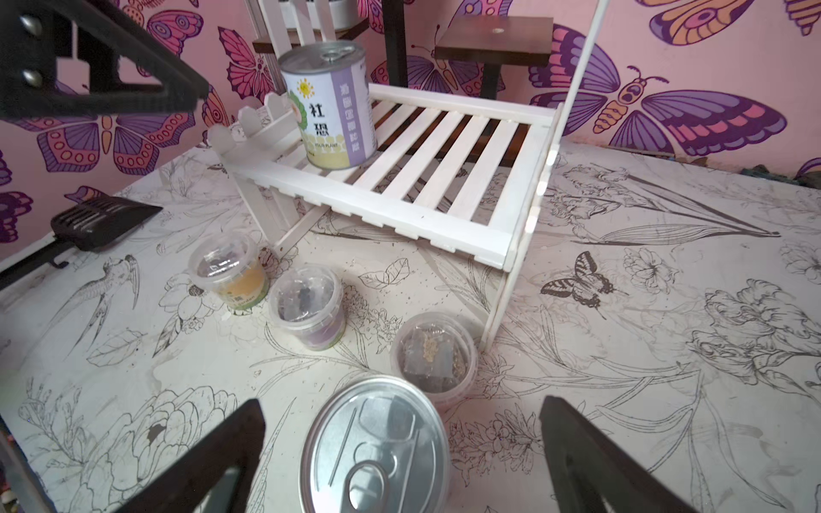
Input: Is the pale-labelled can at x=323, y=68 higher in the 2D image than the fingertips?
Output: Yes.
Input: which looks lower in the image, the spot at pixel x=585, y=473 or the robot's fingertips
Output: The spot at pixel x=585, y=473.
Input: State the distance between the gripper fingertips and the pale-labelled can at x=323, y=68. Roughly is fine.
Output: 0.23 metres.
